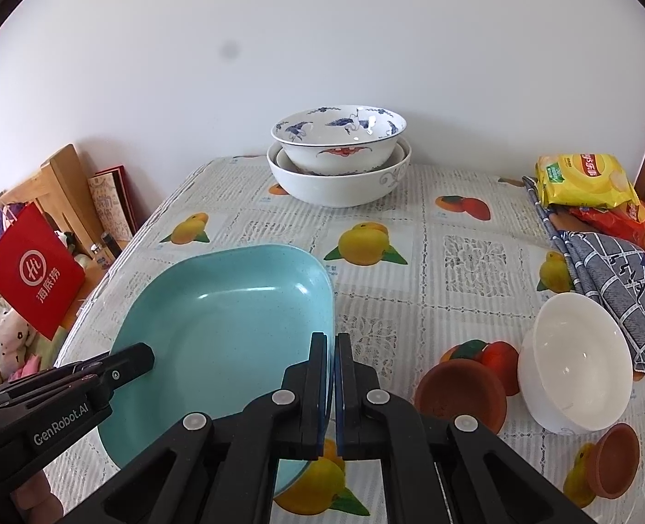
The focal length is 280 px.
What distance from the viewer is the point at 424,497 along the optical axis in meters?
0.04

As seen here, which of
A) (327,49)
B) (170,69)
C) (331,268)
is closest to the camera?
(331,268)

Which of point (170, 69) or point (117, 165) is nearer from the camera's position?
point (170, 69)

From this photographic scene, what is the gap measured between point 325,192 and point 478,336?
225 millimetres

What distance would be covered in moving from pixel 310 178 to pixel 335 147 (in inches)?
1.76

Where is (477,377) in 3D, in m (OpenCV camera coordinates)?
(0.114, 0.085, 0.175)

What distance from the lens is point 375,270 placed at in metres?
0.29

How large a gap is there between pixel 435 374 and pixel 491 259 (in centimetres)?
17.6

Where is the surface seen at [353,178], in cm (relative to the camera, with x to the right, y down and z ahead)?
(3.3, -9.1, 30.0)

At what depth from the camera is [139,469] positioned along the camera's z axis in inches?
1.67

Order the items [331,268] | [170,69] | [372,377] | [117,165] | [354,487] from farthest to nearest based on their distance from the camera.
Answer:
[117,165] > [170,69] > [331,268] > [354,487] > [372,377]

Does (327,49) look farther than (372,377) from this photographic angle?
Yes

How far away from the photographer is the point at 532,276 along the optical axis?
0.26m

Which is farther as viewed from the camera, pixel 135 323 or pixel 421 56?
pixel 421 56

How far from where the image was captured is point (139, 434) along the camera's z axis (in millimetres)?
118

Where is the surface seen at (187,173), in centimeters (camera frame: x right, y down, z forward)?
(-31.3, -20.7, 58.1)

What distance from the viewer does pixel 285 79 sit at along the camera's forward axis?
41.1 centimetres

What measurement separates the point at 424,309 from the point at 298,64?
0.42m

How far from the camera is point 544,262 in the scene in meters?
0.27

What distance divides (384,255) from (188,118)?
0.49 m

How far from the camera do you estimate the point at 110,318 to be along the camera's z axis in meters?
0.27

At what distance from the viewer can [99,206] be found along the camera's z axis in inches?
24.87

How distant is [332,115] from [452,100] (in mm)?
200
